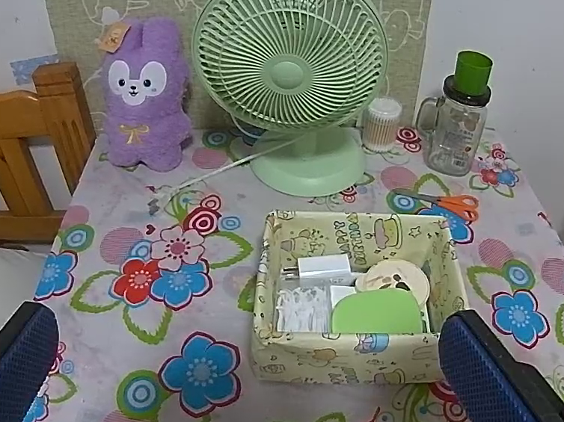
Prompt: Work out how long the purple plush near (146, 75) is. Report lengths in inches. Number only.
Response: 8.6

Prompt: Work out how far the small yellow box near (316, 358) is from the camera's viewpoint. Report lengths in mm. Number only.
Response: 379

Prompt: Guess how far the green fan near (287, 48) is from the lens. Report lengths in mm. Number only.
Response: 458

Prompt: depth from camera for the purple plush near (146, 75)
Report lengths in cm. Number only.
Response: 63.8

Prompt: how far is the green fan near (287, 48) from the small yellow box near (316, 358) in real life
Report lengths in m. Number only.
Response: 0.302

